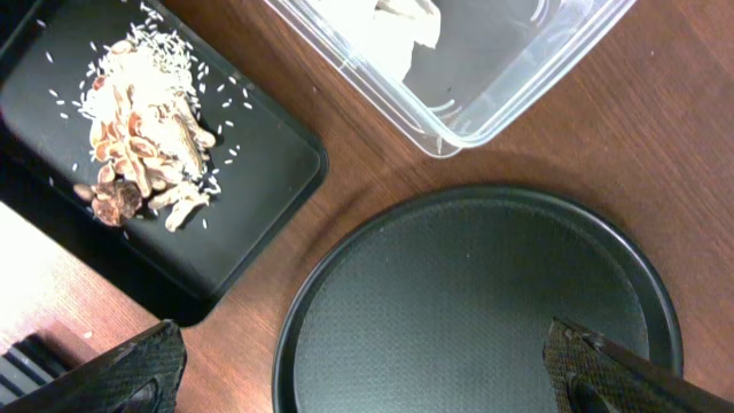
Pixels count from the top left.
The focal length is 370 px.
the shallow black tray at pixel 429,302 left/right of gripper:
right
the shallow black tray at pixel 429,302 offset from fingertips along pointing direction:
19.2 cm
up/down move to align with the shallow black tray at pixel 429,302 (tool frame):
15.0 cm down
